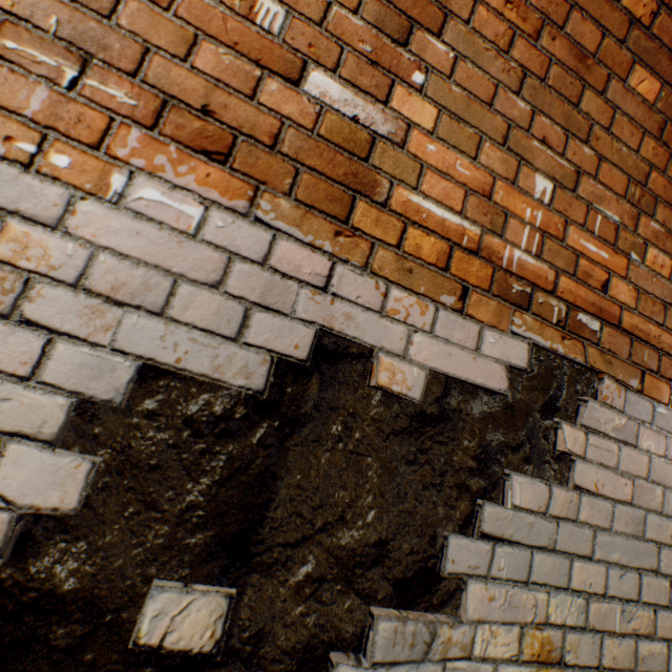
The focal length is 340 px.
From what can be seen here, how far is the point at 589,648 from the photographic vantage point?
0.96m

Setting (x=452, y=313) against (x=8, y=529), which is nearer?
(x=8, y=529)

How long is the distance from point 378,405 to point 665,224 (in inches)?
53.8

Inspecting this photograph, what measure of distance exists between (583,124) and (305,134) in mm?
1000

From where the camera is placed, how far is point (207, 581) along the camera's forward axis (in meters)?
0.66

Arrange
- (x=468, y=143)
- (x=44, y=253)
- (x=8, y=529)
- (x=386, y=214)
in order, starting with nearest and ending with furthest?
(x=8, y=529), (x=44, y=253), (x=386, y=214), (x=468, y=143)

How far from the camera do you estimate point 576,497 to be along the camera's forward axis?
1.01 metres

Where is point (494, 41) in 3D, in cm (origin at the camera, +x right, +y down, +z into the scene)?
(49, -91, 103)

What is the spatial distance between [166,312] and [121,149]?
13.9 inches

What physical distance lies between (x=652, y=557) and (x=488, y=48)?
1699 mm

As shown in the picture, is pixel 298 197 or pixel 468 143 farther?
pixel 468 143

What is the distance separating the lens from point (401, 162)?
3.03ft

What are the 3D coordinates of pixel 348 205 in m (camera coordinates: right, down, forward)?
(0.03, -0.33, 0.86)

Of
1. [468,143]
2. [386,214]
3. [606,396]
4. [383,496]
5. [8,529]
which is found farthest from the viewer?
[606,396]

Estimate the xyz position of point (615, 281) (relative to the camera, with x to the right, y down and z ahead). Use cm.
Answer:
(98, -19, 117)

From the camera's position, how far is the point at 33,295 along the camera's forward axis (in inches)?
24.4

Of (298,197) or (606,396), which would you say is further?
(606,396)

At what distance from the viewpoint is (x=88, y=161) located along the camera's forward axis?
676 millimetres

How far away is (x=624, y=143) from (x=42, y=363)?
1835mm

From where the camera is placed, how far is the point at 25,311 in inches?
24.2

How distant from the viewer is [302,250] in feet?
2.65

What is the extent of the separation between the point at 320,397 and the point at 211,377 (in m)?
0.25

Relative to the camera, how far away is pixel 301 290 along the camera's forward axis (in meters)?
0.79
